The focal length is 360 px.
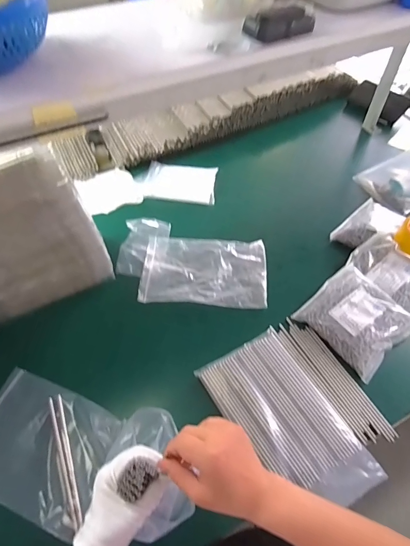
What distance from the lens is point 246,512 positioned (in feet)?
1.123

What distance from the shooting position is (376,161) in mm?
1104

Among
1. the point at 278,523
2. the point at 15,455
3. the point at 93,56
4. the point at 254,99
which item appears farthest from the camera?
the point at 254,99

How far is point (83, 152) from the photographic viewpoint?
41.66 inches

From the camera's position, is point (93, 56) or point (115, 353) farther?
point (115, 353)

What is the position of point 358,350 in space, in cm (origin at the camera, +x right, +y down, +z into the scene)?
(29.9, 15.0, 69.2)

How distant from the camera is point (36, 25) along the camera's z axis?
44.2 cm

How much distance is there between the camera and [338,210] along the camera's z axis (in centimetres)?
99.0

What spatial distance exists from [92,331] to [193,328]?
0.748ft

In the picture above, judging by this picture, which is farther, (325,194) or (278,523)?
(325,194)

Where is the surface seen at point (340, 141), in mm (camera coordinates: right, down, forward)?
(452, -440, 1190)

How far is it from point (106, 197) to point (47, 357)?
46.2 centimetres

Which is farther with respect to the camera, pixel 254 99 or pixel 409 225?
pixel 254 99

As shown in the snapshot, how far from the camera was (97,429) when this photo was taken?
62.7 centimetres

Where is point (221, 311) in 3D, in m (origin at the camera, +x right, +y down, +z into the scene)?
(0.037, 0.085, 0.777)

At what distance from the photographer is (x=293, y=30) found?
1.676ft

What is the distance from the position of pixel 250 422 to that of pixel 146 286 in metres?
0.367

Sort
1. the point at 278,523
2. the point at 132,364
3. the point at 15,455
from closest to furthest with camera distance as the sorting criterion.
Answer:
the point at 278,523 < the point at 15,455 < the point at 132,364

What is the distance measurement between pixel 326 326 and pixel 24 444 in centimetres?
60.4

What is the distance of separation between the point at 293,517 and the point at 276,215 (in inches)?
30.57

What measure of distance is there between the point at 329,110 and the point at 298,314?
854 millimetres

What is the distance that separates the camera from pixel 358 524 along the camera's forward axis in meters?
0.334

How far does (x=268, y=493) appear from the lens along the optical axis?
349 mm
